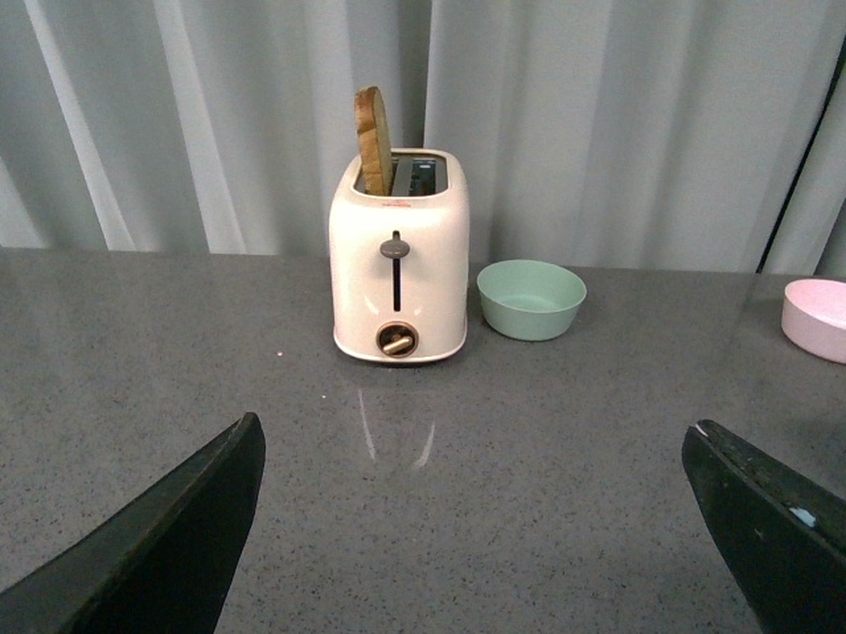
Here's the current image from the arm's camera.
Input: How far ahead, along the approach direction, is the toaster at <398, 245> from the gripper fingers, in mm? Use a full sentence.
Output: The forward distance from the fingertips along the tool axis to the toaster at <398, 245> is 330 millimetres.
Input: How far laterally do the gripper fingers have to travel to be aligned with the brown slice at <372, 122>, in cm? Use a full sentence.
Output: The lateral offset of the brown slice at <372, 122> from the gripper fingertips is 5.4 centimetres to the left.
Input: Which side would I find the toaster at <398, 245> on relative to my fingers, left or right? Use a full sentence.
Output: Compared with the jaws, the toaster at <398, 245> is off to the left.
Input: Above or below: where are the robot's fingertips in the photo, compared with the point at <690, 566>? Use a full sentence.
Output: In the photo, the robot's fingertips are above the point at <690, 566>.
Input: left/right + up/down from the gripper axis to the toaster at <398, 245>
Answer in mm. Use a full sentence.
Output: To line the gripper up with the toaster at <398, 245> in its own frame, it should move 28 millimetres to the left and 91 millimetres down.
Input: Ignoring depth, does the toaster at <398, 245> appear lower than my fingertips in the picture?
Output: No.
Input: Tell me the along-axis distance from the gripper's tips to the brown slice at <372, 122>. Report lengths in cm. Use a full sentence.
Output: The axial distance from the jaws to the brown slice at <372, 122> is 42.7 centimetres.
